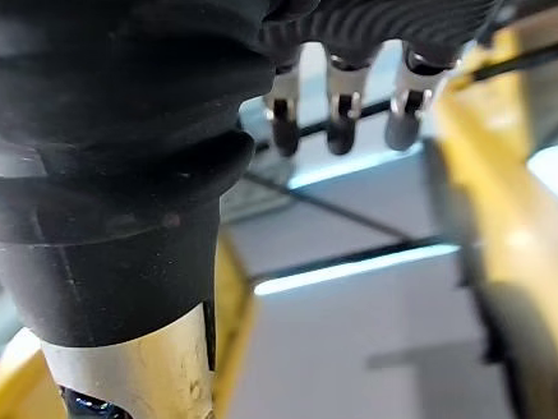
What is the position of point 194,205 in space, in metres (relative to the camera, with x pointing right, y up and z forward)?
(-0.013, 0.001, 0.062)

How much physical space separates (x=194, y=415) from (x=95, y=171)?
4.9 cm

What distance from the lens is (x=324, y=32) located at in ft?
0.32

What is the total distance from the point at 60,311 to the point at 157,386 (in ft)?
0.07

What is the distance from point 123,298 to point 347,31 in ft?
0.26

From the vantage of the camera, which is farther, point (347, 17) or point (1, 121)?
point (347, 17)

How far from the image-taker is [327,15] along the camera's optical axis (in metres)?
0.09

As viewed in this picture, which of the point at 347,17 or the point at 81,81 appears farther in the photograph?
the point at 347,17

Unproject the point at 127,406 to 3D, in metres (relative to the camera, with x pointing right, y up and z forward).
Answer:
(-0.026, -0.034, 0.068)

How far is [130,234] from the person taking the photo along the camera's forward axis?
0.06 m

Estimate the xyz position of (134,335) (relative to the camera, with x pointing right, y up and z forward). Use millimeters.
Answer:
(-24, -21, 66)

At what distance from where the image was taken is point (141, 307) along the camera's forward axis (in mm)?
64

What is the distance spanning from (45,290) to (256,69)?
4.7 cm

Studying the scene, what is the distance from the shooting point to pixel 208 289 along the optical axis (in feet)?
0.25

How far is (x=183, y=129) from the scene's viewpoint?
0.193 feet

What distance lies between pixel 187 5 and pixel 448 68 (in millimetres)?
101

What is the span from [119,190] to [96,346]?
2.7 centimetres

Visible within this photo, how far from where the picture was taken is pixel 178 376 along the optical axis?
0.07 meters

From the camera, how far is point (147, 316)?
2.58 inches

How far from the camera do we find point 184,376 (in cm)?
7.0
